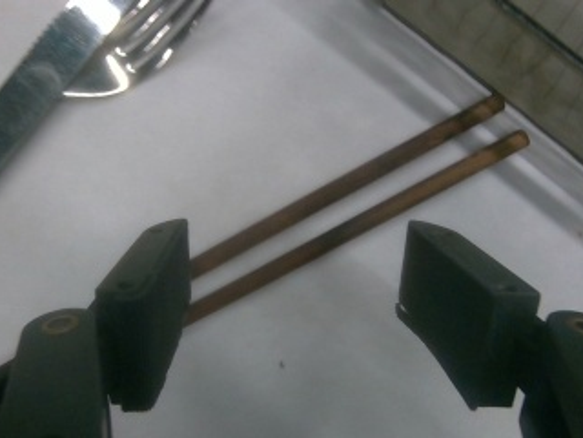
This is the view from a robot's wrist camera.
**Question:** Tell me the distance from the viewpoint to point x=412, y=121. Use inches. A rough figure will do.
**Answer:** It's about 6 in away.

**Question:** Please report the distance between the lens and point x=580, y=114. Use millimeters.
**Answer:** Estimated at 133 mm.

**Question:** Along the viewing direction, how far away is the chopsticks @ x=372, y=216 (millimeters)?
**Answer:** Somewhere near 138 mm.

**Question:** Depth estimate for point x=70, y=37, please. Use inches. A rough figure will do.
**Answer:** 5 in or so.

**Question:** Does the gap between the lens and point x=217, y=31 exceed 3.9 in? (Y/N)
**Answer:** Y

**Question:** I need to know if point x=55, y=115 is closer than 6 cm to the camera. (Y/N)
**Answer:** N

